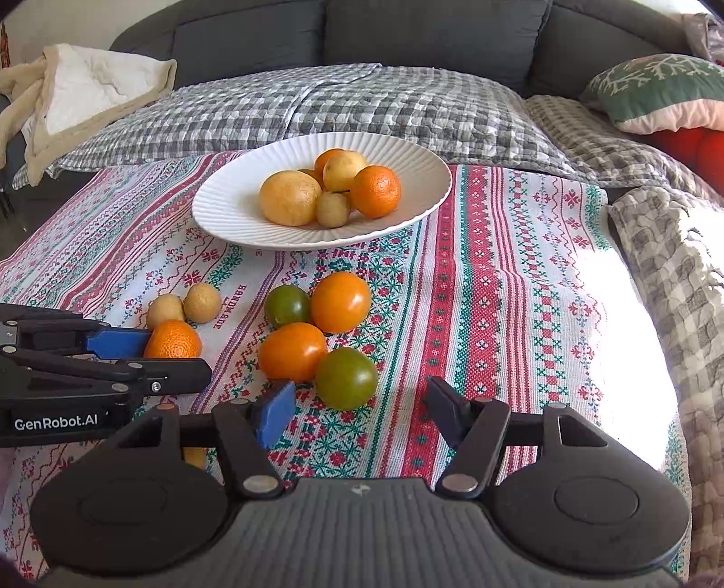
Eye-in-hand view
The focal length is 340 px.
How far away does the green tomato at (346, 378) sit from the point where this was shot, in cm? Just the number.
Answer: 14.8
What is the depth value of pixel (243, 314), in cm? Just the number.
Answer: 21.0
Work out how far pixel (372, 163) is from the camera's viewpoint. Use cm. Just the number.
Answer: 30.4
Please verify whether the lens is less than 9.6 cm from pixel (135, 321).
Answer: no
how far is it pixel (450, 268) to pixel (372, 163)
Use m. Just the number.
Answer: 0.156
